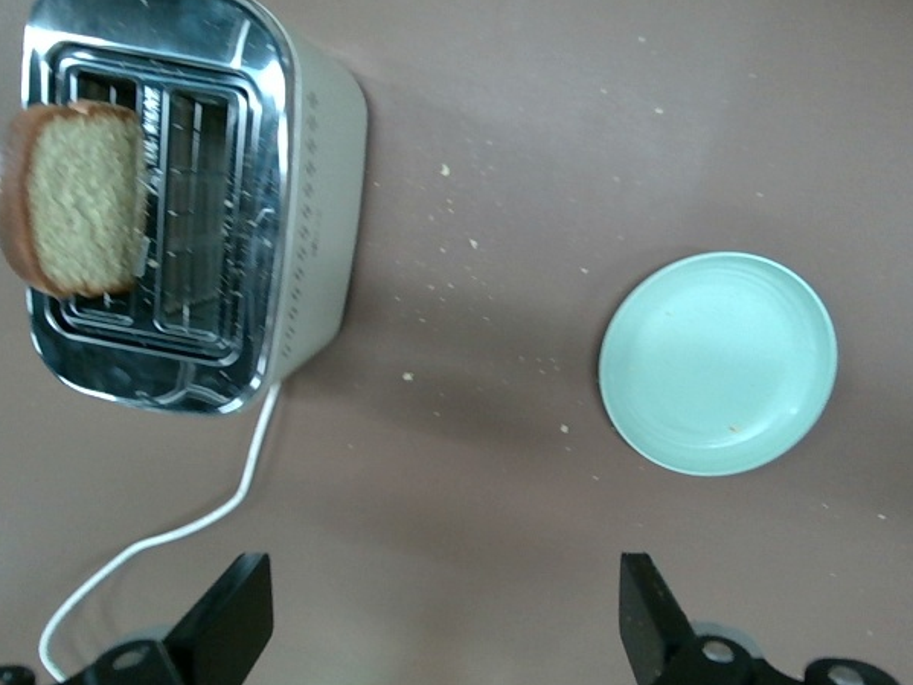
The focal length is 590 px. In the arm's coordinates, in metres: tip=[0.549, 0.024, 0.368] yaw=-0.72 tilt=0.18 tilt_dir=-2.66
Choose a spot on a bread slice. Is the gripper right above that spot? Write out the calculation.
Bread slice: at (72, 186)
Where the gripper would land: (500, 305)
Offset right in the image ≈ -0.218 m
Offset up in the image ≈ 0.107 m
Image right, in the arm's axes = (cos(yaw), sin(yaw)) = (cos(-0.72), sin(-0.72)) = (0.752, -0.659)
Image up, in the arm's axes = (-sin(yaw), cos(yaw)) = (0.659, 0.752)
Move = offset right × image right + offset up × image up = -0.218 × (0.752, -0.659) + 0.107 × (0.659, 0.752) = (-0.093, 0.224) m
Goal = tip + move = (0.549, 0.024) + (-0.093, 0.224) = (0.456, 0.248) m
Distance to move = √((-0.093)² + 0.224²) = 0.243 m
Lined up (within 0.02 m)? 0.243 ≥ 0.02, so no
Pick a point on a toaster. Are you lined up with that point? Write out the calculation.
Toaster: at (255, 121)
Where the gripper would land: (500, 305)
Offset right in the image ≈ -0.125 m
Offset up in the image ≈ 0.139 m
Image right, in the arm's axes = (cos(yaw), sin(yaw)) = (cos(-0.72), sin(-0.72)) = (0.752, -0.659)
Image up, in the arm's axes = (-sin(yaw), cos(yaw)) = (0.659, 0.752)
Move = offset right × image right + offset up × image up = -0.125 × (0.752, -0.659) + 0.139 × (0.659, 0.752) = (-0.002, 0.187) m
Goal = tip + move = (0.549, 0.024) + (-0.002, 0.187) = (0.547, 0.211) m
Distance to move = √((-0.002)² + 0.187²) = 0.187 m
Lined up (within 0.02 m)? 0.187 ≥ 0.02, so no
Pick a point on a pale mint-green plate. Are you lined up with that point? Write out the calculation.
Pale mint-green plate: at (718, 357)
Where the gripper would land: (500, 305)
Offset right in the image ≈ 0.191 m
Offset up in the image ≈ -0.048 m
Image right, in the arm's axes = (cos(yaw), sin(yaw)) = (cos(-0.72), sin(-0.72)) = (0.752, -0.659)
Image up, in the arm's axes = (-sin(yaw), cos(yaw)) = (0.659, 0.752)
Move = offset right × image right + offset up × image up = 0.191 × (0.752, -0.659) + (-0.048) × (0.659, 0.752) = (0.112, -0.162) m
Goal = tip + move = (0.549, 0.024) + (0.112, -0.162) = (0.661, -0.138) m
Distance to move = √(0.112² + (-0.162)²) = 0.197 m
Lined up (within 0.02 m)? 0.197 ≥ 0.02, so no
